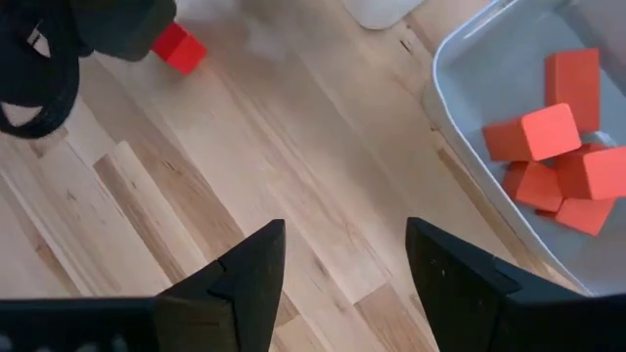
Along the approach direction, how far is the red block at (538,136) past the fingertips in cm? 9.7 cm
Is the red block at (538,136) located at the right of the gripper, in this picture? yes
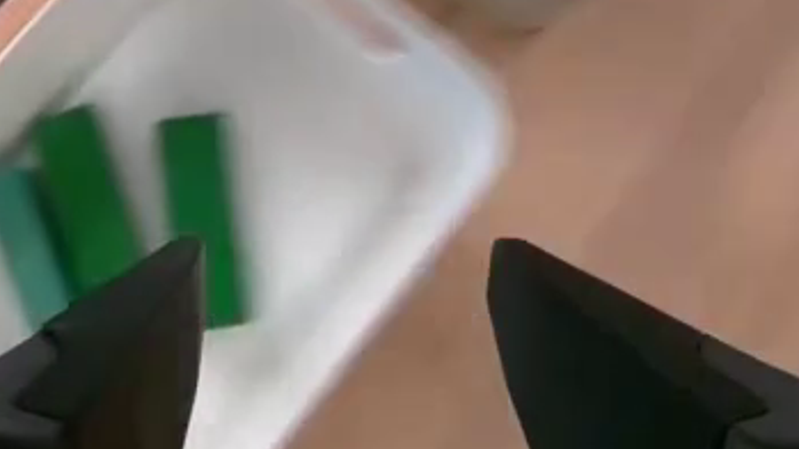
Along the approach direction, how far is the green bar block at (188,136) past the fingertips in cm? 15.0 cm
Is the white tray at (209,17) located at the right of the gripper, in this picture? no
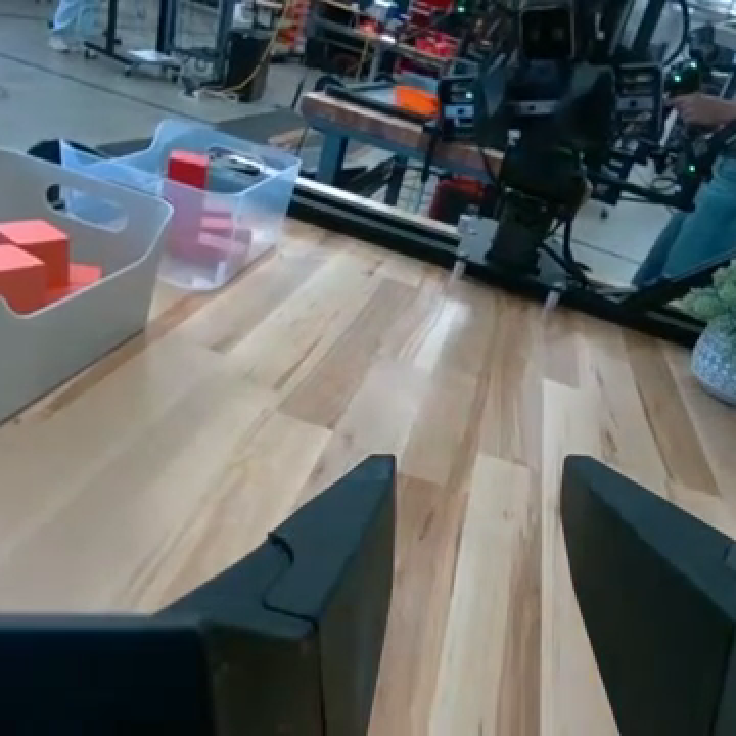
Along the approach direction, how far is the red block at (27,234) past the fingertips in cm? 28.0 cm
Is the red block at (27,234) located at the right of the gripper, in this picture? no
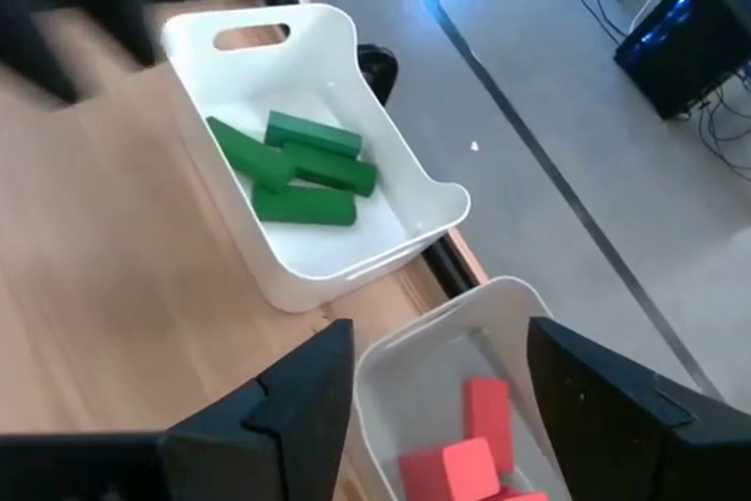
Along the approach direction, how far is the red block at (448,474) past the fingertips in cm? 9.1 cm
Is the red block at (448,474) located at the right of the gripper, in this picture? yes
